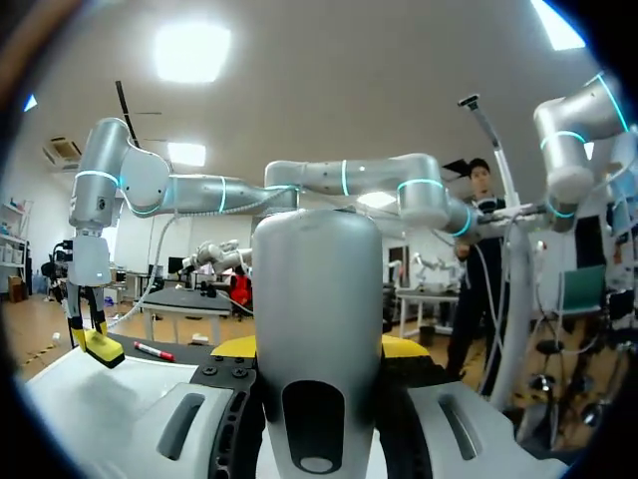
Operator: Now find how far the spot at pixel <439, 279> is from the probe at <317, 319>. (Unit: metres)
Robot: About 4.08 m.
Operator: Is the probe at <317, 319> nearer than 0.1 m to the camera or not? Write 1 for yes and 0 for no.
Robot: 1
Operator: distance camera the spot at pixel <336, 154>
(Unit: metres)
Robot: About 2.74 m.
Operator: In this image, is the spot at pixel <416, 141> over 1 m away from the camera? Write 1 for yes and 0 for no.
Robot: 1
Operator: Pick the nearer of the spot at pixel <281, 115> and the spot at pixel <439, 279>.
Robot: The spot at pixel <281, 115>.
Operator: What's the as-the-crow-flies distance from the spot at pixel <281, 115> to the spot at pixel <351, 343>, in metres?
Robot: About 2.43 m.
